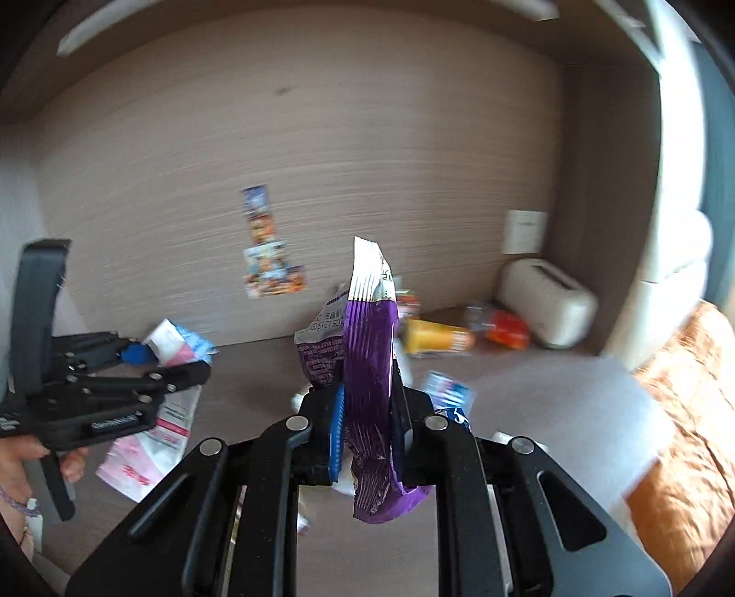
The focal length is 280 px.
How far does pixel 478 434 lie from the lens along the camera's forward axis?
0.951 feet

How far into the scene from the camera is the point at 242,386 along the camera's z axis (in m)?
0.358

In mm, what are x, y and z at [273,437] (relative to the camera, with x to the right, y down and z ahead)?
(-25, 36, 67)

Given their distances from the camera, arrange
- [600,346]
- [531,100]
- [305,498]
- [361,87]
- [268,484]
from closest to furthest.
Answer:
[268,484], [305,498], [361,87], [531,100], [600,346]

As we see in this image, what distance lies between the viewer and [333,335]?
0.431ft

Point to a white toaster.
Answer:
(547, 303)

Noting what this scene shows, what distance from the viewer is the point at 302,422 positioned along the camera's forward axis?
0.243 ft

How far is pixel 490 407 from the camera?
0.321m

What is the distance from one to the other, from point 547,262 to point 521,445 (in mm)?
518

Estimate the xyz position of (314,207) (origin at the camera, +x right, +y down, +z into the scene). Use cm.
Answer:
(-6.9, -12.4, 35.1)

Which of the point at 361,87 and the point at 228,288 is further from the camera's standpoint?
the point at 228,288

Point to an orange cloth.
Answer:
(689, 413)

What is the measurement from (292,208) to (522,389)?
0.397m

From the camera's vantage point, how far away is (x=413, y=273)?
0.443m

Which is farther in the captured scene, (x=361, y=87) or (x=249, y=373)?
(x=249, y=373)

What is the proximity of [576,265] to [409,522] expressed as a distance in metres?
0.486

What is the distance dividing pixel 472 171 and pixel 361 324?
36.9 centimetres

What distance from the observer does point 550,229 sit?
1.501 ft

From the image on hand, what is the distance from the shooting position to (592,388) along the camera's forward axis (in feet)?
1.044

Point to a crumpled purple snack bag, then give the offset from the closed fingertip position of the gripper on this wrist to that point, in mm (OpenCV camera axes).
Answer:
[370, 354], offset (0, -17, -25)

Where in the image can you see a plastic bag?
[143,459]
